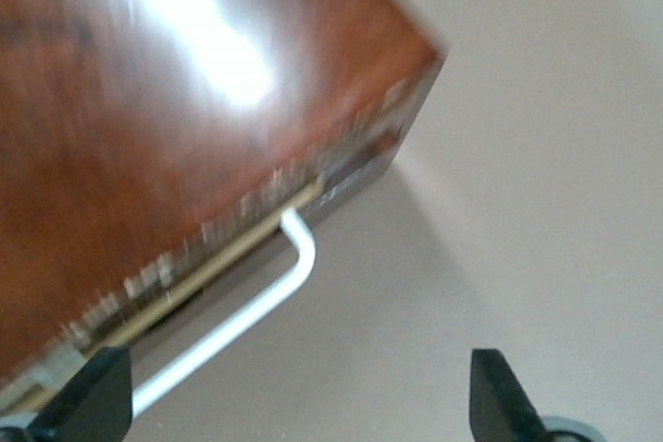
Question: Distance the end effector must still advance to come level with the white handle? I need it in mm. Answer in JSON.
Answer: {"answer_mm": 108}

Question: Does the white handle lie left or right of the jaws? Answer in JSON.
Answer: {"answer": "left"}

